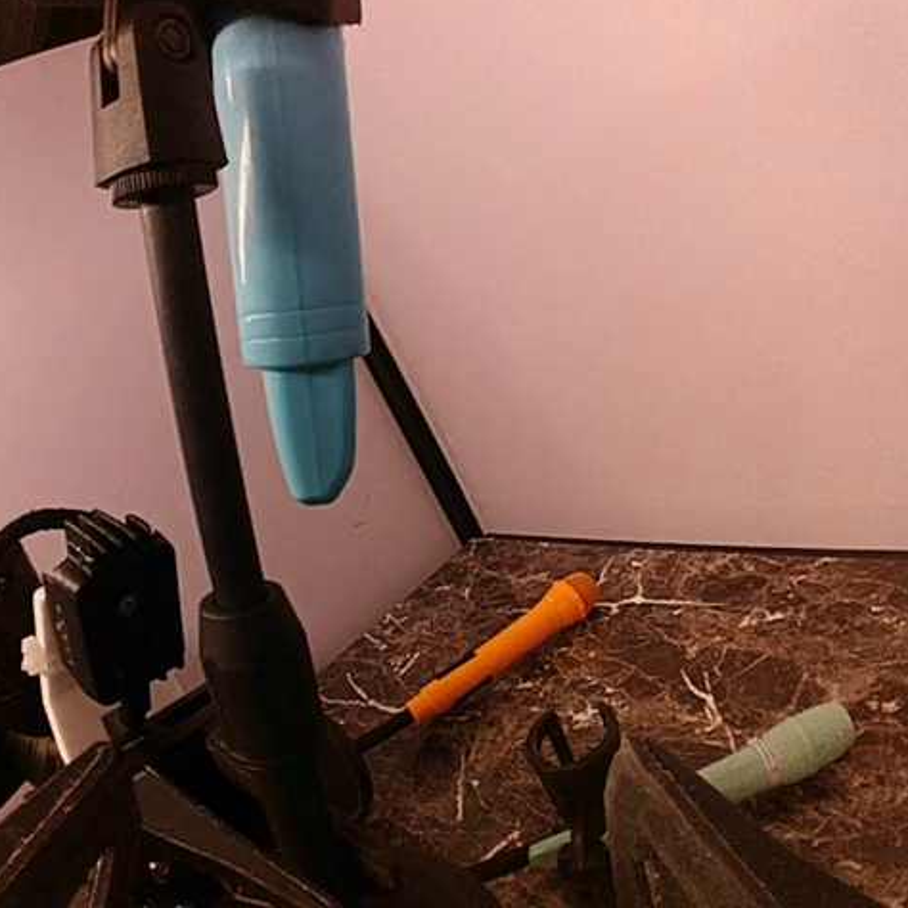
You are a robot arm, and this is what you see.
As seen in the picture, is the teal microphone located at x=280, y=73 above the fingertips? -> yes
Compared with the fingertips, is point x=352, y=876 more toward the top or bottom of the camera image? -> bottom
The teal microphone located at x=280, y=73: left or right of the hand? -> left
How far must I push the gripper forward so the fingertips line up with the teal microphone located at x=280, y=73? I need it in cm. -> 7.9 cm
